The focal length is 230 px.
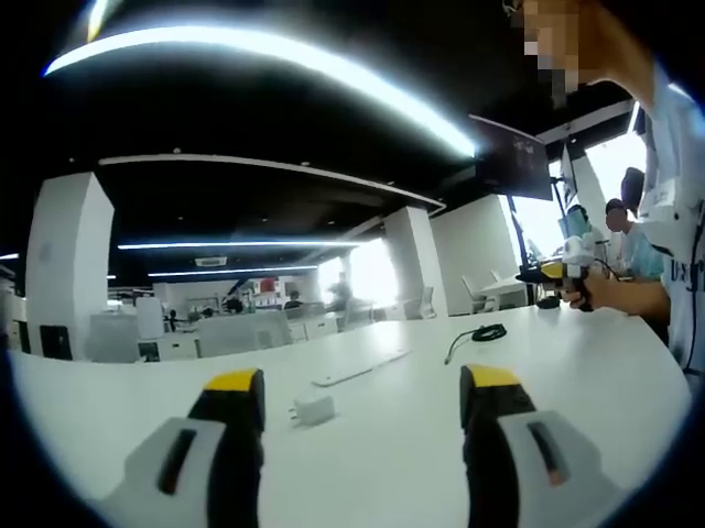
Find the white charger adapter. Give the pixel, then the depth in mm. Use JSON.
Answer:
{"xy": [313, 410], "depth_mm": 262}

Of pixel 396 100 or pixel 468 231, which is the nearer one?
pixel 396 100

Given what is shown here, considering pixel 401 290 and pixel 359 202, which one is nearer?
pixel 359 202

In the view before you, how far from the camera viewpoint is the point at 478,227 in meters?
4.616

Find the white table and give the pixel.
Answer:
[573,374]

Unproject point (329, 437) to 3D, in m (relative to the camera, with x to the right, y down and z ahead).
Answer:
(-0.033, 0.208, 0.220)

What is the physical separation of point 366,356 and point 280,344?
0.580 meters

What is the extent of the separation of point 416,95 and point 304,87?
1255mm

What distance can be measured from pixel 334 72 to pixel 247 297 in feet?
17.588

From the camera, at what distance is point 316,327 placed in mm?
2558

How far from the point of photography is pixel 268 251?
564.4 centimetres

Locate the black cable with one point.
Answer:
(476, 334)

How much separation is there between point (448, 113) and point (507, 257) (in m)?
3.152

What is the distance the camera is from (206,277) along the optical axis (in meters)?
5.243

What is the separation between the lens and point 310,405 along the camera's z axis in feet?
0.861

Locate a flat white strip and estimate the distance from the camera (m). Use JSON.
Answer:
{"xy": [360, 369], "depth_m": 0.486}

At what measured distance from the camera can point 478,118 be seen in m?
0.783

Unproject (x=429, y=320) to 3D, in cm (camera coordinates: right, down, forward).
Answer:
(33.5, 27.0, 103.3)

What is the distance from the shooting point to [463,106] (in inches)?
88.80

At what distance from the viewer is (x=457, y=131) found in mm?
2603
